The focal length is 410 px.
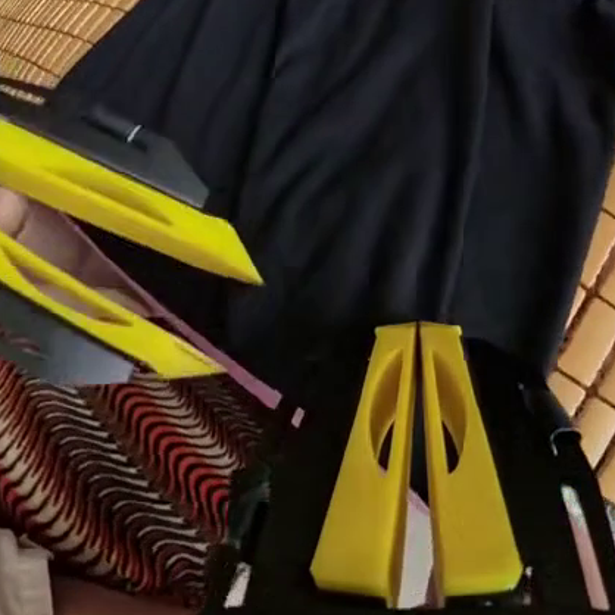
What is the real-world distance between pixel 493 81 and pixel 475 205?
6.9cm

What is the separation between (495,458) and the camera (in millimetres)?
69

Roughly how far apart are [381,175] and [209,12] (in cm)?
18.2

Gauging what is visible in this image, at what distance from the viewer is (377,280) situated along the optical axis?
17.7 cm

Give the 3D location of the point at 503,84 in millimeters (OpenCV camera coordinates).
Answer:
(91, -113, 173)

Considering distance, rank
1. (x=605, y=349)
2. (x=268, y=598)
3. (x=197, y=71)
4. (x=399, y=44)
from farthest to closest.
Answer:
(x=197, y=71)
(x=399, y=44)
(x=605, y=349)
(x=268, y=598)

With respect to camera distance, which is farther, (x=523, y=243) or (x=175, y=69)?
(x=175, y=69)

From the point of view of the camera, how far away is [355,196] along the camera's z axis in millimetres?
185

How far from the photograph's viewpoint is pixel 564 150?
15.8 cm

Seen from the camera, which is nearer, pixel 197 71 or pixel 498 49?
pixel 498 49

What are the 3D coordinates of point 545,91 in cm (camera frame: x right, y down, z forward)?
(10.9, -10.9, 16.4)

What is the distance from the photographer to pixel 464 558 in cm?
5.4

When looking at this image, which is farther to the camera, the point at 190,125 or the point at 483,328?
the point at 190,125

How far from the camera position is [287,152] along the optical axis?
0.199m

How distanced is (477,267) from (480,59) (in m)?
0.106

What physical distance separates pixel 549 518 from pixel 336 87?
0.677 ft

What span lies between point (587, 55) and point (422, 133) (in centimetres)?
10.3

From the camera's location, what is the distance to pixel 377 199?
181 mm

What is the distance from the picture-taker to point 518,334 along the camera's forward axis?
158 millimetres

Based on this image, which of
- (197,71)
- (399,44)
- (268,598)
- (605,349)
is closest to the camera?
(268,598)

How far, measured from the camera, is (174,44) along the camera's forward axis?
0.249 metres

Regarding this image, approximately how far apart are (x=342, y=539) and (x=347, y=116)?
184 mm

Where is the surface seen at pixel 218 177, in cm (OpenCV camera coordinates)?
(-4.9, -6.8, 21.8)
